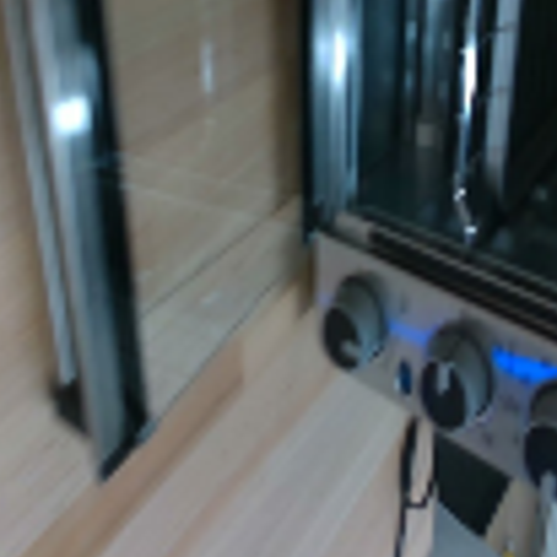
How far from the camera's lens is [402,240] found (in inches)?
15.35

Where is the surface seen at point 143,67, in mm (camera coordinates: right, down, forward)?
(-62, -73, 308)

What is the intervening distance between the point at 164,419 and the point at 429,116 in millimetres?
237

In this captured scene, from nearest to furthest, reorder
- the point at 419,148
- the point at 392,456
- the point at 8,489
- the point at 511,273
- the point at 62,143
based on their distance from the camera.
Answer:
the point at 62,143 → the point at 8,489 → the point at 511,273 → the point at 419,148 → the point at 392,456

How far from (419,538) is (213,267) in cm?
48.4

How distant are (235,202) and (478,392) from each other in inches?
6.08

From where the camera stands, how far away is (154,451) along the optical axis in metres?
0.366

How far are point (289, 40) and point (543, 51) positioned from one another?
0.164 meters

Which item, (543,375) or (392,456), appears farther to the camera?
(392,456)

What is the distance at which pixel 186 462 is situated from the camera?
0.390 m

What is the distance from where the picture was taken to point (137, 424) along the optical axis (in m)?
0.292

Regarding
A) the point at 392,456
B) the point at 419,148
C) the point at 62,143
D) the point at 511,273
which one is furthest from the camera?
the point at 392,456

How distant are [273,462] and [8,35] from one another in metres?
0.290

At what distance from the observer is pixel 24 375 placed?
0.948 feet

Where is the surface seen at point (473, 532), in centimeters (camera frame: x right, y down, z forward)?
(25.4, 24.8, 87.7)

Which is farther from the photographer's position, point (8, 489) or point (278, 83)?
point (278, 83)

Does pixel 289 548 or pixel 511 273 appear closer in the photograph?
pixel 511 273

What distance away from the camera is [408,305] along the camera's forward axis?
39.0 cm

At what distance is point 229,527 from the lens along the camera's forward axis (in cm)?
44.0

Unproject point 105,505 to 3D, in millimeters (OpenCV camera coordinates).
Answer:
(-89, 87, 343)

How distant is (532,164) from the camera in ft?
1.400

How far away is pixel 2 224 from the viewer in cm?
26.8

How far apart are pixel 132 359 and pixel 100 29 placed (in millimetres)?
101
